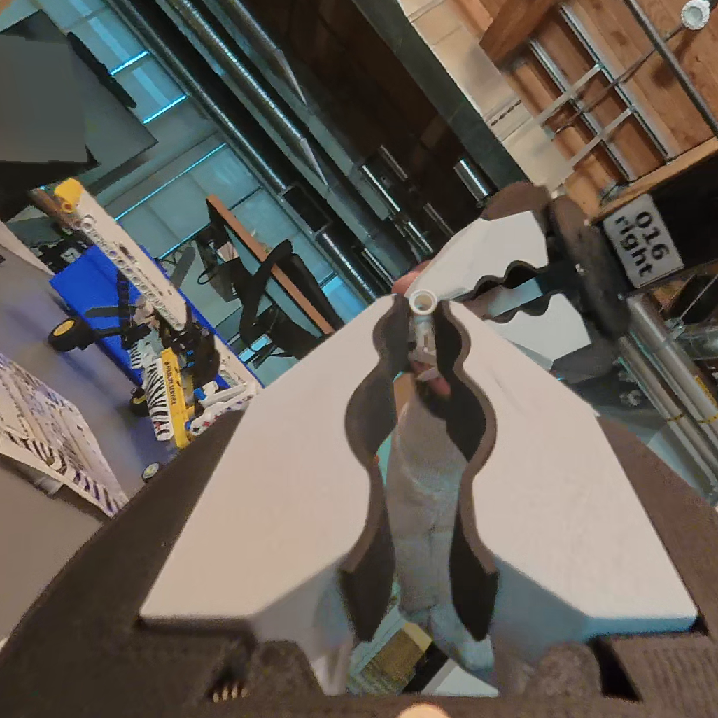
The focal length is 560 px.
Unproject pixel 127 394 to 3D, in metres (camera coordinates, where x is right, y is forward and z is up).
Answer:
(-0.220, 0.590, -0.034)

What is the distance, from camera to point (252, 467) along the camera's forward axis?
3.42 inches

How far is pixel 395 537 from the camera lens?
1.315 ft

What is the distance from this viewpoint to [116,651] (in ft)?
0.213

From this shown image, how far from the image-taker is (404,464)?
1.184 feet

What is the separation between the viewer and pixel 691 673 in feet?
0.181

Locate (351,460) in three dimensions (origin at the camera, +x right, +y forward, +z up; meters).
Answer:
(0.000, 0.086, -0.015)

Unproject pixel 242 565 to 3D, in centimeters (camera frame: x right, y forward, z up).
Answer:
(-1.4, 7.2, -2.6)

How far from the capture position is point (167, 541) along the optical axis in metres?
0.077

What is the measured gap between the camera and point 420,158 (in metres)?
4.598

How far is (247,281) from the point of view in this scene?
7.251 feet

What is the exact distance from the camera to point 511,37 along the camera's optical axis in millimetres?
3060
